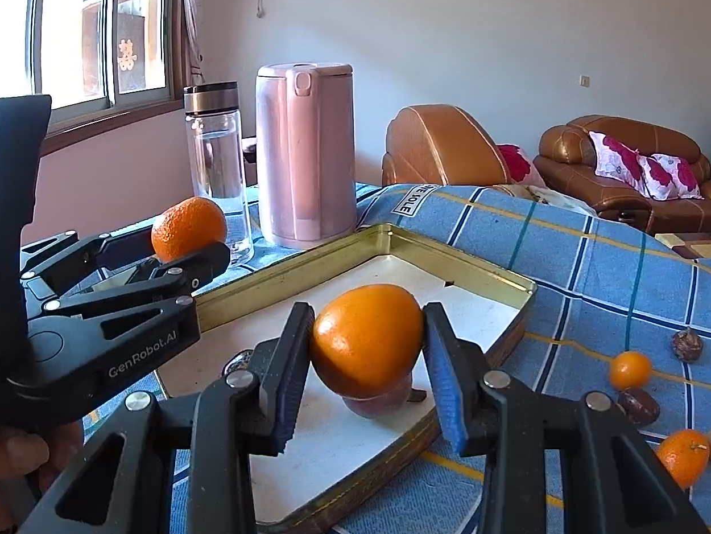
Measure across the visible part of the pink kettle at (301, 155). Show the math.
Physical size ≈ 12.3 cm
Opposite edges: (257, 157), (354, 154)
Apparent size = √((354 - 257)² + (157 - 154)²) = 97 px
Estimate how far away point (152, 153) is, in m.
1.598
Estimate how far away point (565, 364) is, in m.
0.245
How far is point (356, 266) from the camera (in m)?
0.391
